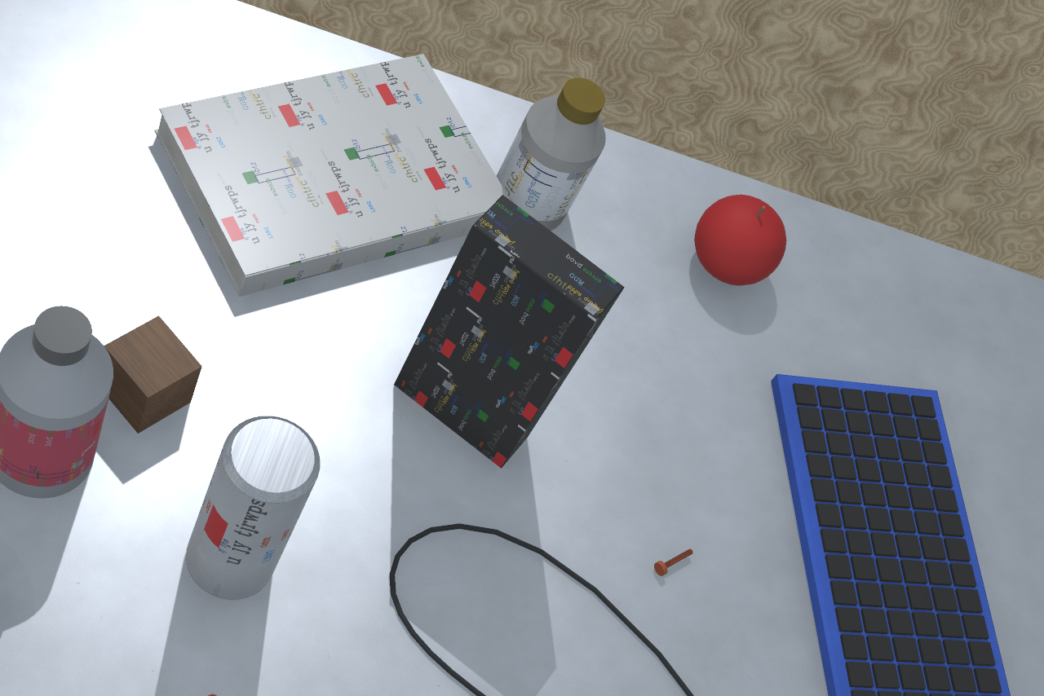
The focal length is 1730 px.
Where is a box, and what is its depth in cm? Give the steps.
Position in the image: (505, 330)
Opposite edges: (439, 291), (568, 374)
Span in pixels = √((568 − 439)² + (374 − 291)²) = 153 px
True span ≈ 9.4 cm
Distance from the camera = focal length × true span ÷ span in pixels = 1730 × 9.4 ÷ 153 = 106.3 cm
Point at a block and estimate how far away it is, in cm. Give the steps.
Position in the image: (151, 374)
Opposite edges: (126, 333), (172, 411)
Span in pixels = √((172 − 126)² + (411 − 333)²) = 91 px
True span ≈ 5.7 cm
Distance from the camera = focal length × true span ÷ span in pixels = 1730 × 5.7 ÷ 91 = 108.4 cm
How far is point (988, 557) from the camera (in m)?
1.215
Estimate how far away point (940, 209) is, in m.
1.758
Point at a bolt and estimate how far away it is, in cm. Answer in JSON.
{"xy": [664, 566], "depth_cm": 111.6}
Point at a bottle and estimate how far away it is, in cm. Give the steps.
Position in the image: (555, 151)
Opposite edges: (520, 127), (592, 168)
Span in pixels = √((592 − 520)² + (168 − 127)²) = 83 px
True span ≈ 5.6 cm
Distance from the camera = focal length × true span ÷ span in pixels = 1730 × 5.6 ÷ 83 = 116.7 cm
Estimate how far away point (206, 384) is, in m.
1.092
